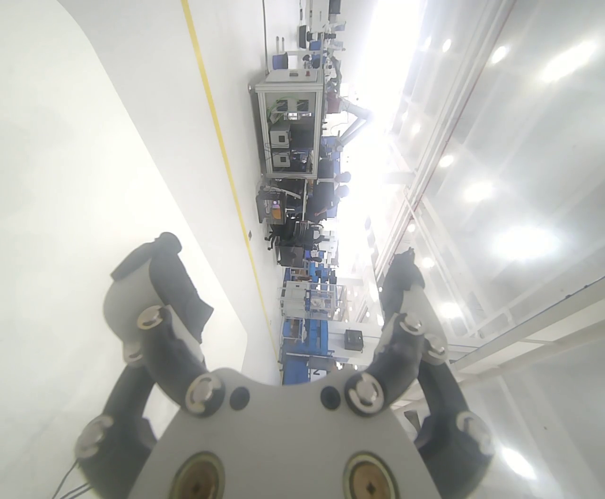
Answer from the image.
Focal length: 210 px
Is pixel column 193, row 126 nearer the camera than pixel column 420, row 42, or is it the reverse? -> pixel column 193, row 126
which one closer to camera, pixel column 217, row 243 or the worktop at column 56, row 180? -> worktop at column 56, row 180
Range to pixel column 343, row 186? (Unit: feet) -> 12.3
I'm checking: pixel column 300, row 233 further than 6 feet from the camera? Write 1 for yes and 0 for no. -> 1
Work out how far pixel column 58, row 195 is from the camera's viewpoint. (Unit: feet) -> 0.8
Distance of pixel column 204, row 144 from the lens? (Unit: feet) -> 5.5
